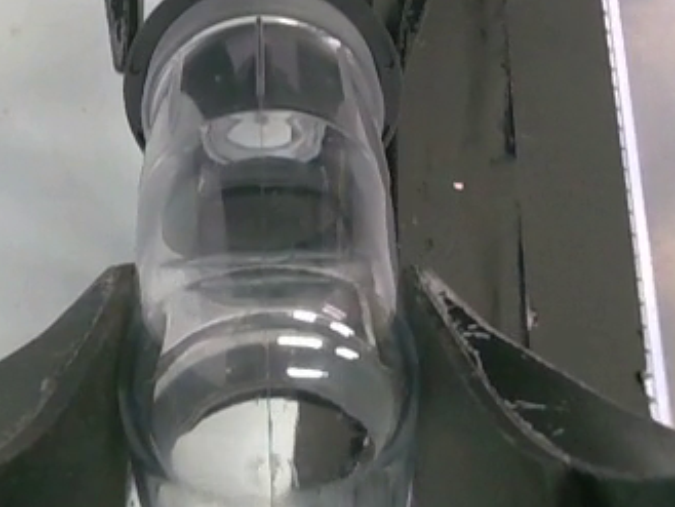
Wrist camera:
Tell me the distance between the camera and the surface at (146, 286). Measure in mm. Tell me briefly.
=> About 129 millimeters.
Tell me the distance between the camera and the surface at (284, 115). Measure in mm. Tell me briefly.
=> About 148 millimeters.
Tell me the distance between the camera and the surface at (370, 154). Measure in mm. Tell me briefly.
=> About 154 millimeters.
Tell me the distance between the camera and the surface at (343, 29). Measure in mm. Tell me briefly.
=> About 179 millimeters.
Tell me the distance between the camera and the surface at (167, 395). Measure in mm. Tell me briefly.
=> About 114 millimeters.
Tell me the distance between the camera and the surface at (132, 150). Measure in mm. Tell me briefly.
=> About 341 millimeters.
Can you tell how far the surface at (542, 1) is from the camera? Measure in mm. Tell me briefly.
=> That's 413 millimeters.
